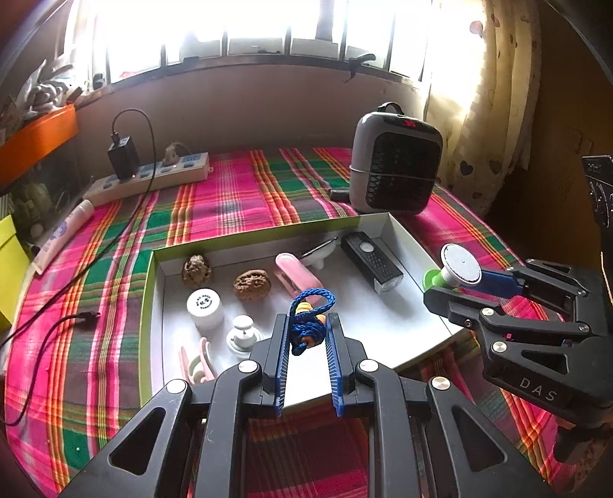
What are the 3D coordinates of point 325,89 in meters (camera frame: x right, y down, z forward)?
(0.045, -0.400, 0.447)

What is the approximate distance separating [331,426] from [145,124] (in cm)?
58.9

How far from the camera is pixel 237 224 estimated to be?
0.262m

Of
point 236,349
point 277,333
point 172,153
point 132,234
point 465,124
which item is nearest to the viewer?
point 277,333

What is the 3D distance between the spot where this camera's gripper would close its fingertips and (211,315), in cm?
7.5

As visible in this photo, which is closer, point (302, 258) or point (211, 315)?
point (211, 315)

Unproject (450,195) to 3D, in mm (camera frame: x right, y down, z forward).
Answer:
(285, -128, 394)

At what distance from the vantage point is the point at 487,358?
7.4cm

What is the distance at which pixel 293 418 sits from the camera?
0.127 metres

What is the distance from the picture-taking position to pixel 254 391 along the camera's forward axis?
70 mm

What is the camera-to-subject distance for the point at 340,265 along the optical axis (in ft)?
0.746

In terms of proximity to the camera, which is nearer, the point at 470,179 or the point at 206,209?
the point at 206,209

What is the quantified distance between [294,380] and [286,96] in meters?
0.533

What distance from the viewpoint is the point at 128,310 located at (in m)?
0.167

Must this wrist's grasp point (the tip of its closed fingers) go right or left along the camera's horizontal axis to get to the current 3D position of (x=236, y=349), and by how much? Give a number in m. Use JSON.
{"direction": "left", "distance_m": 0.046}

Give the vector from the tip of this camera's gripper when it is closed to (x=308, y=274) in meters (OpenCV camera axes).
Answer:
(0.002, -0.024, 0.056)

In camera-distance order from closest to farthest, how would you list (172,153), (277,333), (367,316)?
(277,333) → (367,316) → (172,153)

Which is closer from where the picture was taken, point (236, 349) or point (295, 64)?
point (236, 349)

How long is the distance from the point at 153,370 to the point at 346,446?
0.443 ft

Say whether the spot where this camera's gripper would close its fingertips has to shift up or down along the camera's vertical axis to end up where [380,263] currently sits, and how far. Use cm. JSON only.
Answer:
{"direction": "up", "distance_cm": 3.2}

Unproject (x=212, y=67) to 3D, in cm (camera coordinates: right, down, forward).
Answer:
(-19.6, -40.5, 34.1)

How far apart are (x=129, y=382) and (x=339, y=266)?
0.214 m

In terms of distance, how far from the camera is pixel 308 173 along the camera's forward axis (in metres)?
0.382

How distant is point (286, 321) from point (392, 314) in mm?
117

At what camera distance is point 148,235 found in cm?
24.0

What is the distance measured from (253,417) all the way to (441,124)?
0.774 metres

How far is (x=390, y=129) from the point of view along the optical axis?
0.716ft
